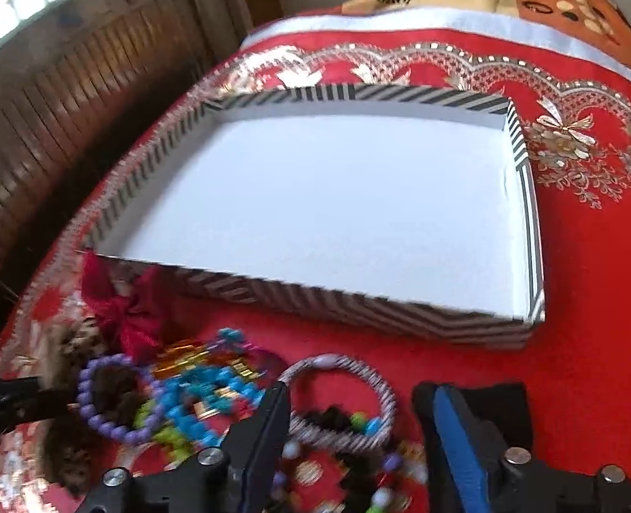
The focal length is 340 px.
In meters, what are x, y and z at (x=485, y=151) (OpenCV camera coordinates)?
(0.139, -0.093, 0.250)

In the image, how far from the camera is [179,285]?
209 mm

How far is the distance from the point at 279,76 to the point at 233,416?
0.413 m

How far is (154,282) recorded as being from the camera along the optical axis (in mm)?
193

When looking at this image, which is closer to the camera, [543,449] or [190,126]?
[543,449]

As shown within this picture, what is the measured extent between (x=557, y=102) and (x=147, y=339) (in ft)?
1.453

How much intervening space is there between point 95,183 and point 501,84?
2.035ft

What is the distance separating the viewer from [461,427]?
0.078m

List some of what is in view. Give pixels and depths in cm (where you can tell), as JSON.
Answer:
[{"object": "box", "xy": [354, 308], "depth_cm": 16.1}, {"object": "grey striped bracelet", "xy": [387, 399]}, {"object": "black pouch", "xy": [513, 410], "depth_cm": 11.6}]

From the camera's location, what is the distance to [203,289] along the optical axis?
20.3 centimetres

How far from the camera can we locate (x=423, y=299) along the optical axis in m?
0.182

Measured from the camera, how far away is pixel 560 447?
4.47 inches

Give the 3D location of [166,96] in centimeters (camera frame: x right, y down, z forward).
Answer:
(-30.9, -33.2, 59.0)

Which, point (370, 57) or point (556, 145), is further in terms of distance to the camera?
point (370, 57)

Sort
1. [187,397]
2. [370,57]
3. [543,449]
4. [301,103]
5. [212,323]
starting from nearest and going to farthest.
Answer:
[543,449], [187,397], [212,323], [301,103], [370,57]

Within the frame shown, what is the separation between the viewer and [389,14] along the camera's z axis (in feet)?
1.282

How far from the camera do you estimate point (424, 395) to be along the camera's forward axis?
132 mm

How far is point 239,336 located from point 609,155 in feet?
1.187
